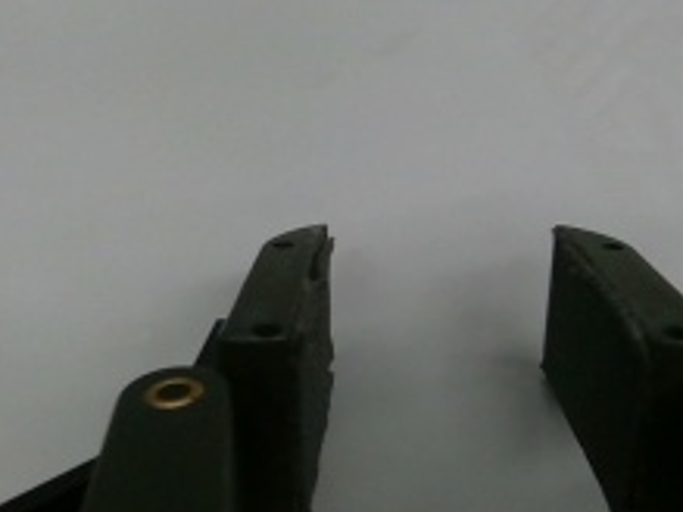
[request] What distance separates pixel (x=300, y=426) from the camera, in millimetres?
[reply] Approximately 76 mm.
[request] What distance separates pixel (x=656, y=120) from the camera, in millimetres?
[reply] Approximately 148 mm.
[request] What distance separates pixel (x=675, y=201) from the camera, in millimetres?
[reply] Approximately 138 mm.
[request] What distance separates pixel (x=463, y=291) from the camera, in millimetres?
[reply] Approximately 129 mm.
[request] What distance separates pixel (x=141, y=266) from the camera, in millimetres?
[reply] Approximately 137 mm.
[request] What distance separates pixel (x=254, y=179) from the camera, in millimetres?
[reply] Approximately 145 mm.
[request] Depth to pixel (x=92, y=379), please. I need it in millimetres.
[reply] Approximately 127 mm.
